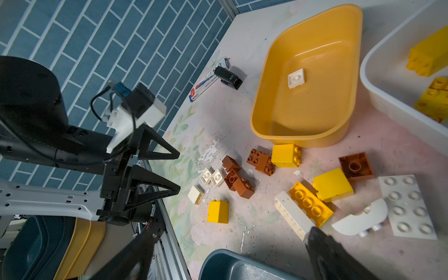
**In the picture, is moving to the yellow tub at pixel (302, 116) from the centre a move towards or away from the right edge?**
towards

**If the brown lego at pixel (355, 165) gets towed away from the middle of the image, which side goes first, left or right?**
right

